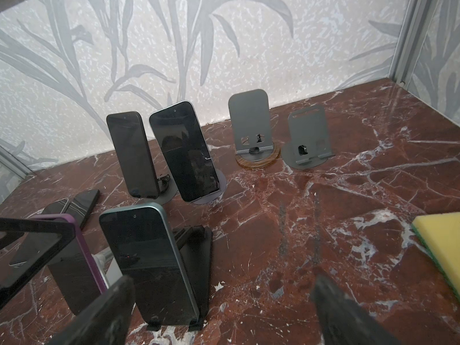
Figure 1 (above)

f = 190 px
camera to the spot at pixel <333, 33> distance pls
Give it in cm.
45.3 centimetres
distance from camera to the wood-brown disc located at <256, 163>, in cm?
39.0 centimetres
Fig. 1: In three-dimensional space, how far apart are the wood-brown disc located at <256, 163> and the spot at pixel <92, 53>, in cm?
47.1 centimetres
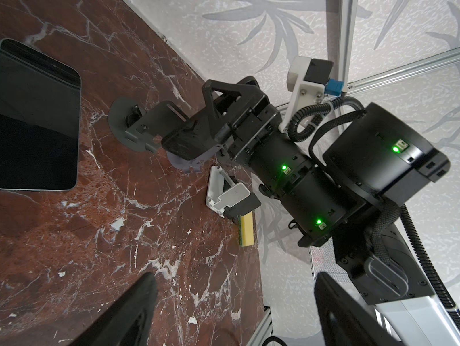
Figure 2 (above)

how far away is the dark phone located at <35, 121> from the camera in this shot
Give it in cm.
21.9 centimetres
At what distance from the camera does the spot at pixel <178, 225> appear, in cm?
39.4 centimetres
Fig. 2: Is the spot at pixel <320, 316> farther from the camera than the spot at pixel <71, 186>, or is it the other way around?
the spot at pixel <71, 186>
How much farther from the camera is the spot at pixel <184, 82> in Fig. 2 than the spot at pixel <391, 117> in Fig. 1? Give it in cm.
9.9 centimetres
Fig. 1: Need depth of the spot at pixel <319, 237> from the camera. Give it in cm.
27.2 centimetres
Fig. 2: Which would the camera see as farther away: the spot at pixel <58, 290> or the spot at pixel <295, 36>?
the spot at pixel <295, 36>
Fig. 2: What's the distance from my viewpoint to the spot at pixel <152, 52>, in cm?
40.2 centimetres
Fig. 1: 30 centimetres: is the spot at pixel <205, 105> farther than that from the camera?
yes
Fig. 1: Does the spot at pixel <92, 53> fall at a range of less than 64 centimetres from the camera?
yes
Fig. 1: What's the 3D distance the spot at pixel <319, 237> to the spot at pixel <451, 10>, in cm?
46.6 centimetres
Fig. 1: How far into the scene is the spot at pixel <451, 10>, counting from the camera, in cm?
37.6 centimetres
